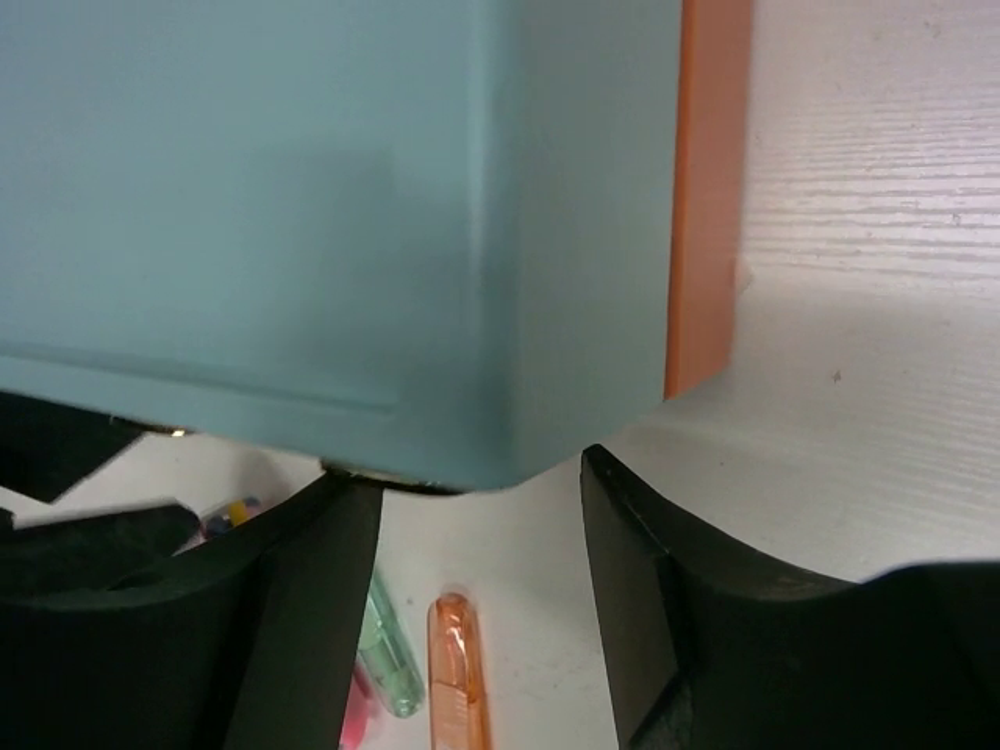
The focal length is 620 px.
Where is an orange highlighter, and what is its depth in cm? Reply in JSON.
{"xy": [458, 672], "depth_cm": 26.0}
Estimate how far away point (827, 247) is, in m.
0.18
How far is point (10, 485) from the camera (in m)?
0.22
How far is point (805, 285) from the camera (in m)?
0.18
